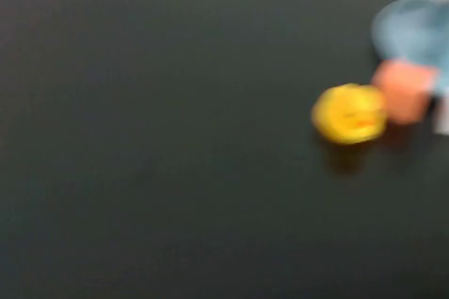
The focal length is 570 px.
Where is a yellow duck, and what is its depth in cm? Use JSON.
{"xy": [348, 113], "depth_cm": 44.0}
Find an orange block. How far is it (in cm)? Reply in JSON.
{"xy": [405, 83], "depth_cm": 46.9}
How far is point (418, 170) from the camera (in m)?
0.444
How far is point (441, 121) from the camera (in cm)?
48.7
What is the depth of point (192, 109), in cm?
44.2
